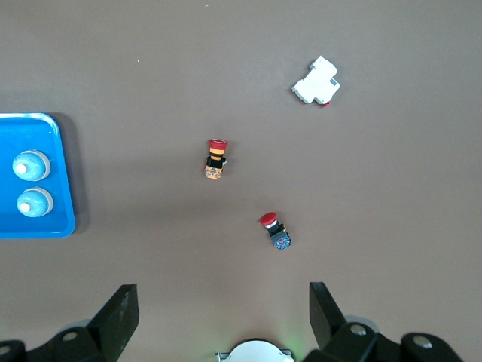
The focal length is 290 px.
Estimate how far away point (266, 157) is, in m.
0.609
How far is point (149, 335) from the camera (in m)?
0.720
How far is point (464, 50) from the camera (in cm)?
55.4
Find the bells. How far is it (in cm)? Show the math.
Pixel: (31, 165)
Opposite edges: (31, 150), (31, 181)
Size in the image = 181 - 150 = 31 px
Physical size ≈ 6.3 cm
Distance from the camera = focal length · physical size / size in the image = 290 · 6.3 / 31 = 58.9 cm
